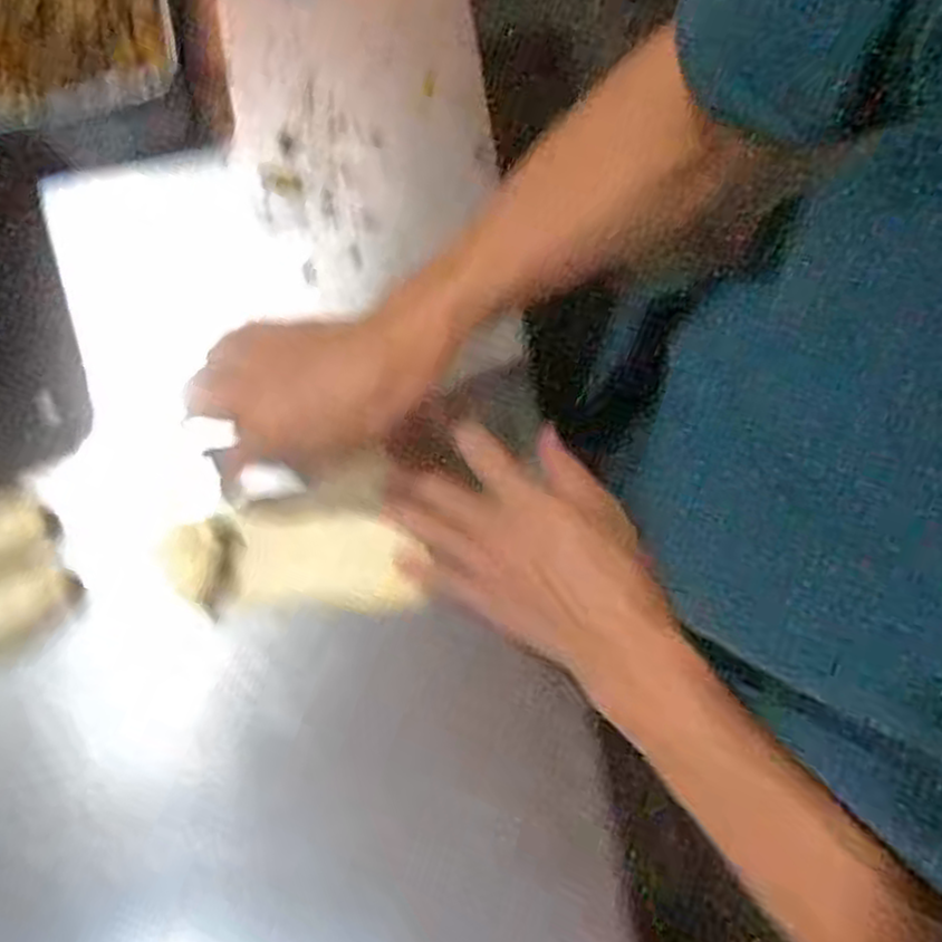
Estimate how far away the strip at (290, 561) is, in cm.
50.2
